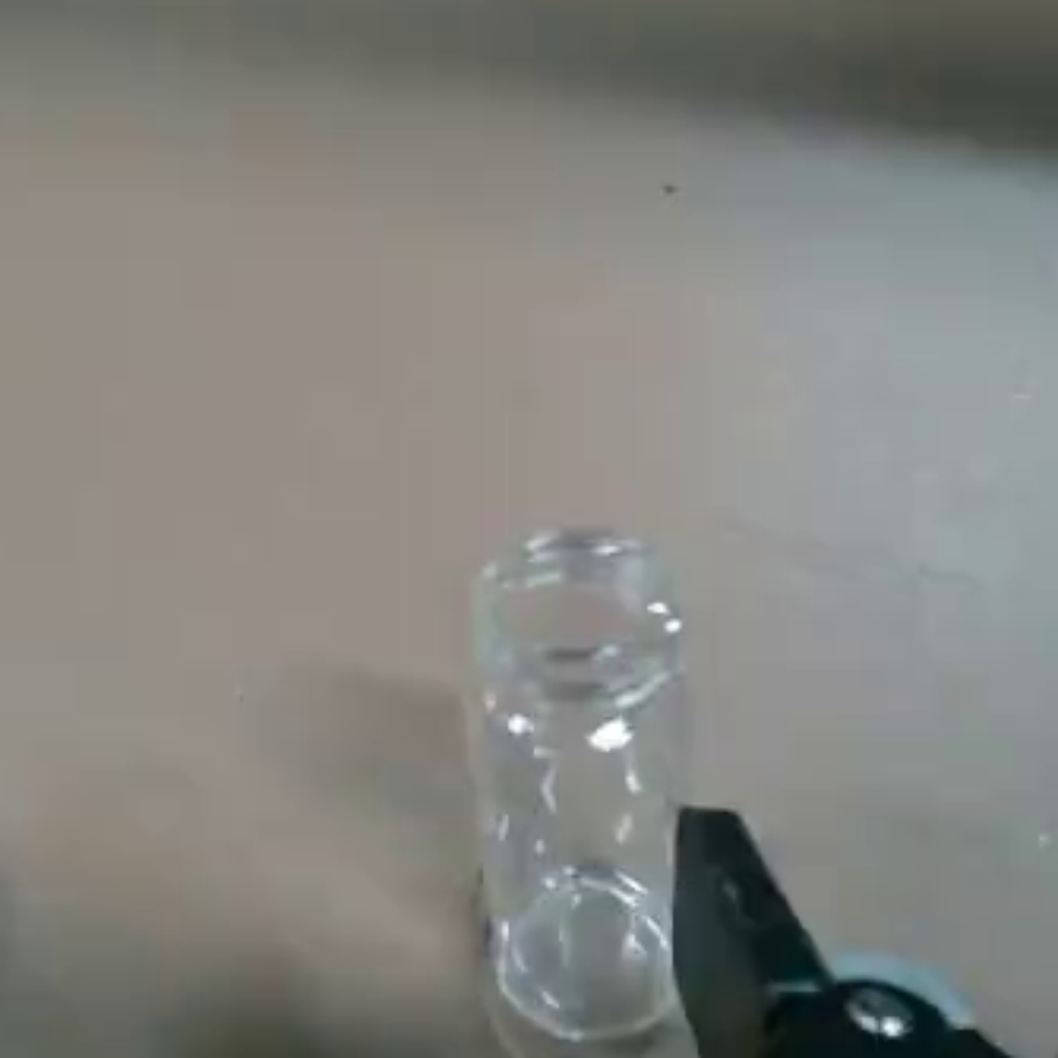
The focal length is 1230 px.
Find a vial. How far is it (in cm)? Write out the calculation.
Location: (582, 734)
Endpoints: (478, 815), (679, 804)
Size in the image = sqrt((679 - 478)**2 + (815 - 804)**2) = 201 px
True size ~ 3.2 cm
Depth = focal length * true size / size in the image = 1230 * 3.2 / 201 = 19.6 cm
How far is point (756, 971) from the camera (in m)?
0.106
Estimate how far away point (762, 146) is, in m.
0.334
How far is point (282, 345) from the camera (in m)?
0.278
